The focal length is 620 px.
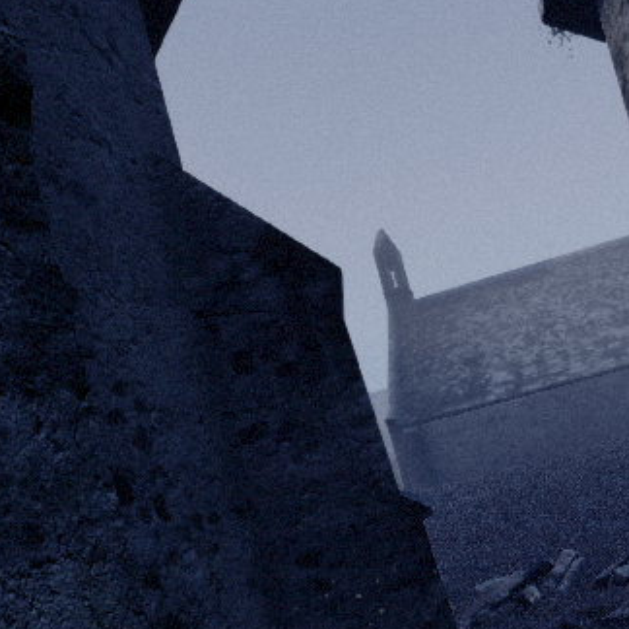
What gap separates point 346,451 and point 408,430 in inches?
865

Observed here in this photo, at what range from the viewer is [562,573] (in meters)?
7.34

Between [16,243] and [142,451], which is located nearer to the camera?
[16,243]

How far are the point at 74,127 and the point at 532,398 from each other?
2342 cm

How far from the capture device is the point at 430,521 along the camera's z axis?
48.7 ft

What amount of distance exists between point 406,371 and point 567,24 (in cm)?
2181

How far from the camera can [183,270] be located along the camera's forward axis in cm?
468

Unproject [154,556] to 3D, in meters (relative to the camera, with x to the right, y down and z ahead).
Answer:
(-0.82, 1.28, 3.26)

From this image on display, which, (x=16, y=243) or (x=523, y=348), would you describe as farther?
(x=523, y=348)

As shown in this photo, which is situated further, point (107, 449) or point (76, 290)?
point (76, 290)

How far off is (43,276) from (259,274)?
2.94 metres

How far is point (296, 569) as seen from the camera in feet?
14.0

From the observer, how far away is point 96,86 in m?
4.46

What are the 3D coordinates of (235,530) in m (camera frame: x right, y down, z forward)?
(-0.51, 1.46, 4.11)

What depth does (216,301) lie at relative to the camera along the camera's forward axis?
463 cm

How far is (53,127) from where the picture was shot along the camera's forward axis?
384cm

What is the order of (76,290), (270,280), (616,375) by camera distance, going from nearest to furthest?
(76,290) < (270,280) < (616,375)

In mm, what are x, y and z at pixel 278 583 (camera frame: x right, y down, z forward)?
(-245, 1921, 4263)

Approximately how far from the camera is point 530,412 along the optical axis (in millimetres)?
24456

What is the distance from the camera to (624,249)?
97.3 feet

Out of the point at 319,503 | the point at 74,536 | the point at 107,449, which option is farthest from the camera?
the point at 319,503

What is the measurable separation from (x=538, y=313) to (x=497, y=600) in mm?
23266

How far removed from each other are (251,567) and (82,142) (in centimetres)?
282
